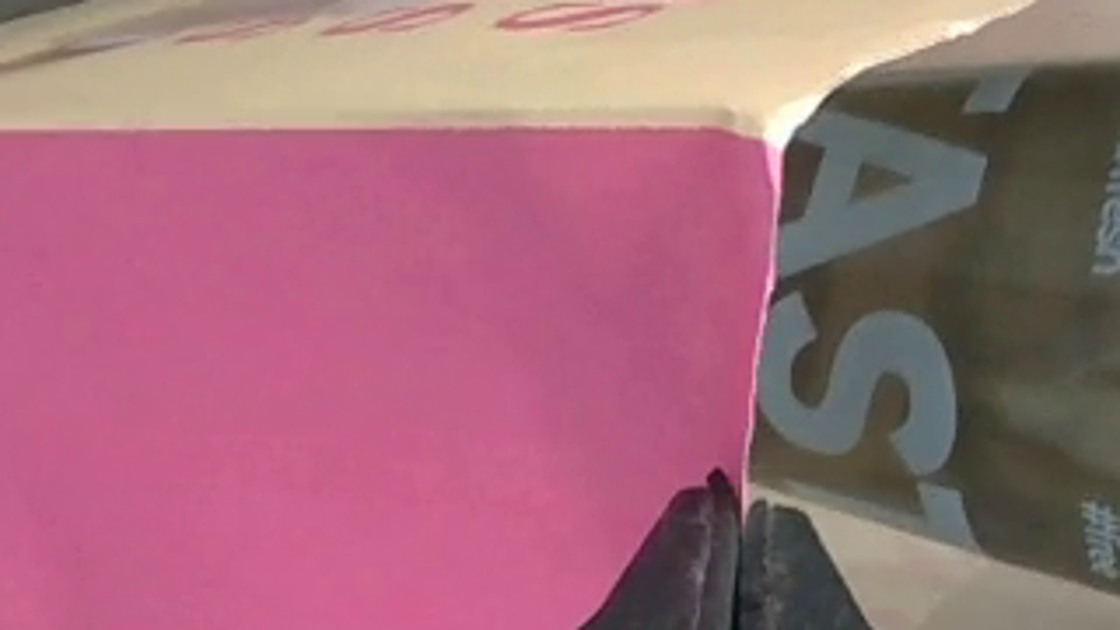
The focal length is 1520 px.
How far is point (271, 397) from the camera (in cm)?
18.0
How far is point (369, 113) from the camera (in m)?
0.15
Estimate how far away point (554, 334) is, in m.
0.15
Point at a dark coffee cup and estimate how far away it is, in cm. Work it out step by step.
Pixel: (1030, 211)
Opposite edges: (985, 555), (1084, 61)
Span in pixels = sqrt((1084 - 985)**2 + (555 - 61)**2) = 504 px
Real span ~ 6.8 cm
Depth = focal length * real span / span in pixels = 1520 * 6.8 / 504 = 20.5 cm
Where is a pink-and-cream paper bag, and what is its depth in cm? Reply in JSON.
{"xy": [204, 295], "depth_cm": 18.0}
